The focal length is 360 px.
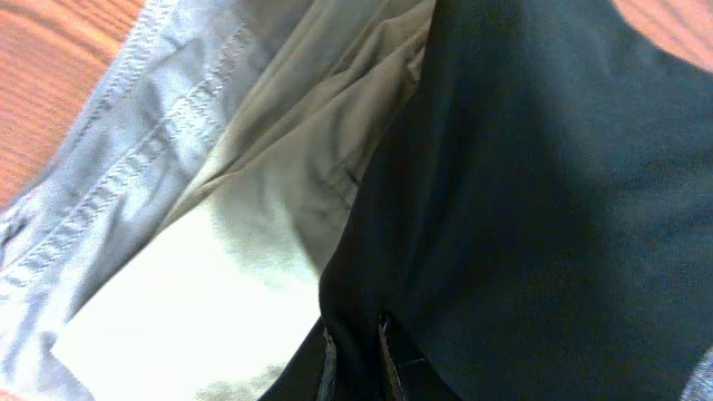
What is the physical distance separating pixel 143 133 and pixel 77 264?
65 millimetres

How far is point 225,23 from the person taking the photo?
168 millimetres

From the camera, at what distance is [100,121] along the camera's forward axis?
0.153 meters

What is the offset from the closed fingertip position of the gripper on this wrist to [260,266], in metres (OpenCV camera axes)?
(-0.040, -0.006, 0.055)

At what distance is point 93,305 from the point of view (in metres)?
0.146

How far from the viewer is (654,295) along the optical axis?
0.189 metres

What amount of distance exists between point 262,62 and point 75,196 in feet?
0.320

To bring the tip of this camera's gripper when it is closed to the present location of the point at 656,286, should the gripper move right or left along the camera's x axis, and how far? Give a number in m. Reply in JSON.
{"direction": "right", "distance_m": 0.158}

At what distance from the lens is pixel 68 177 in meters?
0.146

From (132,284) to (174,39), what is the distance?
0.114 metres

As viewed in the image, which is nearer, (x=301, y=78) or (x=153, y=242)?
(x=153, y=242)

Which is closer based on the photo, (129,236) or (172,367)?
(172,367)

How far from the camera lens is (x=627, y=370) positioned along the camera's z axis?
186 millimetres

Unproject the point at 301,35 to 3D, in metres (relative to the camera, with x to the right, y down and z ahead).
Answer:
(-0.026, -0.075, 0.164)

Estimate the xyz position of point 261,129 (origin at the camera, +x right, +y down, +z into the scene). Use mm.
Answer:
(-44, -32, 164)

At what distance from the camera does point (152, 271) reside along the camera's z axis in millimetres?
141

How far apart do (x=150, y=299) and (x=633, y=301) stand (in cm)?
22.9

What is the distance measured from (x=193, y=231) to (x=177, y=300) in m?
0.029

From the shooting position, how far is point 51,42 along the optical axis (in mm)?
182

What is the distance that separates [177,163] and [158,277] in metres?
0.059

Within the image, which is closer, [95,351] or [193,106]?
[95,351]

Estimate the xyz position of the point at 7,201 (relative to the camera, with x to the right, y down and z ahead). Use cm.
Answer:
(-17.7, 0.0, 18.0)

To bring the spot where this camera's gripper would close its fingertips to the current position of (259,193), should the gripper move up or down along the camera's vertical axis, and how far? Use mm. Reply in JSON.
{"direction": "up", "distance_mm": 37}

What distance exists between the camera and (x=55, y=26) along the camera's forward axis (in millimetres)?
182

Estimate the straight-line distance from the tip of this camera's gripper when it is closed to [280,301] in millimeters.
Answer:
71
